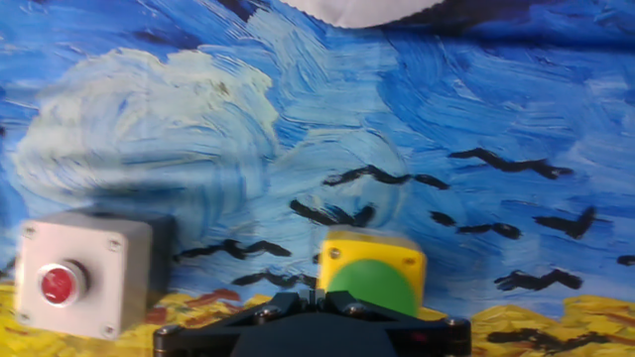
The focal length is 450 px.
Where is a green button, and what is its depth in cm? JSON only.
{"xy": [373, 282], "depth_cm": 28.5}
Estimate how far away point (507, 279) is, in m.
0.36
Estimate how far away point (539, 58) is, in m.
0.35
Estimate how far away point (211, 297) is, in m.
0.38
